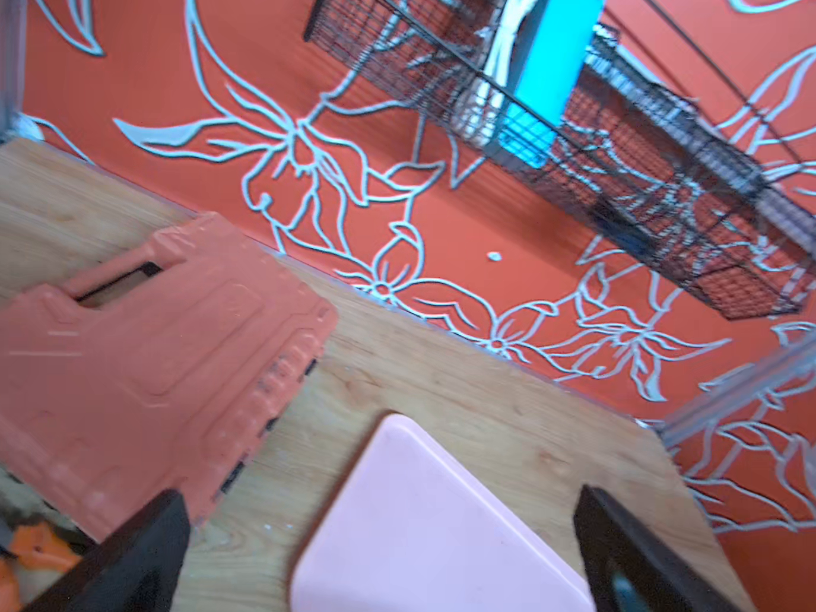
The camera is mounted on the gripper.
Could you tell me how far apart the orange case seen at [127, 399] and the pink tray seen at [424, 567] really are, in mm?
Estimated: 284 mm.
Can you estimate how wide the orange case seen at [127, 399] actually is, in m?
Close to 0.194 m.
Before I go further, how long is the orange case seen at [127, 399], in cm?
Approximately 27.4 cm.
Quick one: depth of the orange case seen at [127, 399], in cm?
The depth is 27.1 cm.
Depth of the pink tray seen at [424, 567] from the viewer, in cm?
It's roughly 35.9 cm from the lens.
